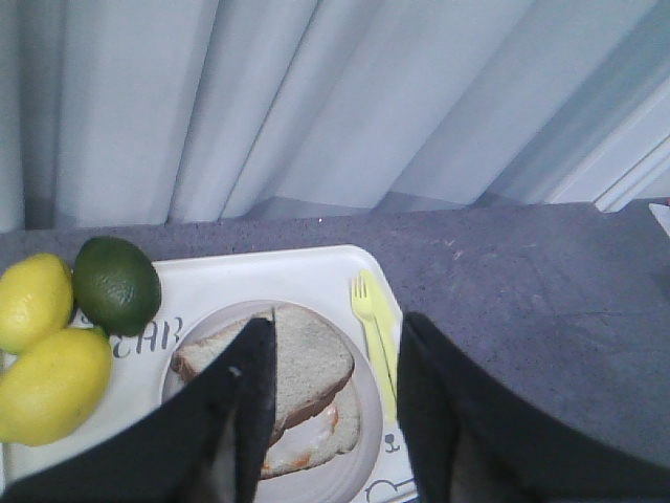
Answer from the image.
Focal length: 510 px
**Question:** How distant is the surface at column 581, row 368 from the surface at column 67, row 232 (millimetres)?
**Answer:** I get 603 millimetres.

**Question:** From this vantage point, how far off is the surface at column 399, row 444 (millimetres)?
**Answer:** It's about 485 millimetres away.

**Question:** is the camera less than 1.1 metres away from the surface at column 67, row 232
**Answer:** yes

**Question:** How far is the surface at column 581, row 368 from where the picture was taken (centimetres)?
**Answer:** The camera is 64.2 centimetres from the surface at column 581, row 368.

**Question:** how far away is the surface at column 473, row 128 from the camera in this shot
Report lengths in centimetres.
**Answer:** 64.5 centimetres, roughly.

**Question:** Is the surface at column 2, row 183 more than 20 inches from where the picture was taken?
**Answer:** no

